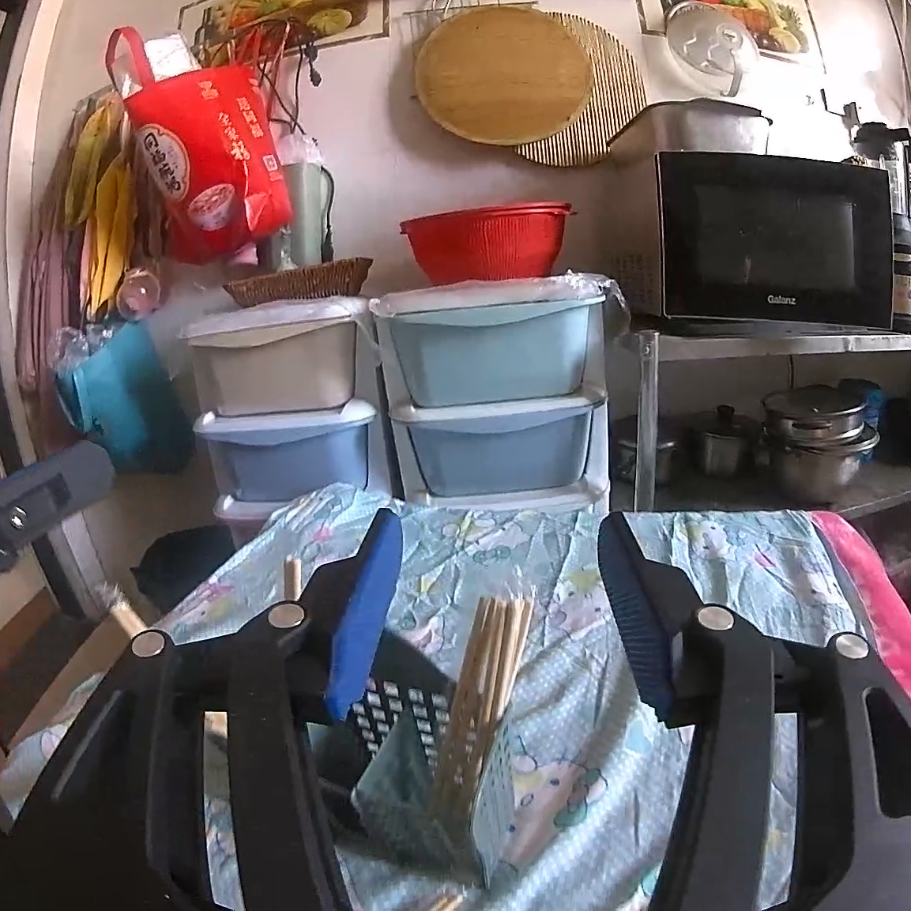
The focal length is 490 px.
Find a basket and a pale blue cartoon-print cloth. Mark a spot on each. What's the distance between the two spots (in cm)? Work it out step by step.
Basket: at (510, 242), depth: about 69.1 cm
Pale blue cartoon-print cloth: at (598, 773), depth: about 25.7 cm
Difference in the image plane: about 49.6 cm
Depth difference = 69.1 - 25.7 = 43.4 cm
Distance = sqrt(difference in the image plane^2 + depth difference^2) = sqrt(49.6^2 + 43.4^2) = 65.9 cm
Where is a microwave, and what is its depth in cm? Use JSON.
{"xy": [712, 235], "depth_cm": 63.4}
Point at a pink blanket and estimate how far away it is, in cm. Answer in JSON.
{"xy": [892, 613], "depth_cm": 33.2}
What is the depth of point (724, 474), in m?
0.967
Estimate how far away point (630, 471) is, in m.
0.919
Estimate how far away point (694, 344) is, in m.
0.667
